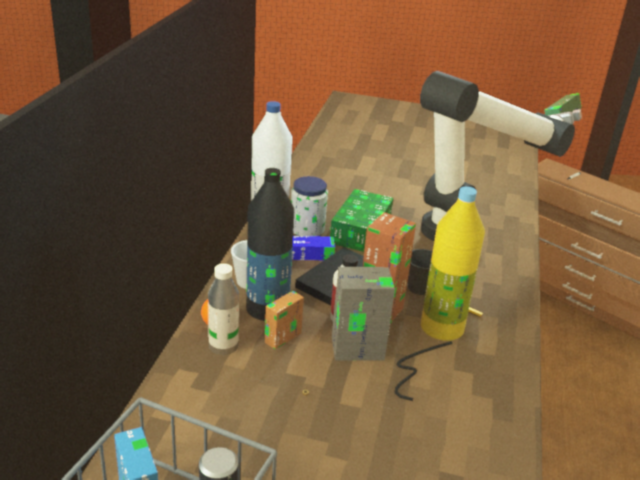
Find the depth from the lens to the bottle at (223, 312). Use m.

about 1.36 metres

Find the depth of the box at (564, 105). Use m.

about 2.10 metres

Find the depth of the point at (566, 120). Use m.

about 1.98 metres

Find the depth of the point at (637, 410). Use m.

about 2.71 metres

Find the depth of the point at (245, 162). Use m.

about 2.74 metres

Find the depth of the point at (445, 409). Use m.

about 1.33 metres

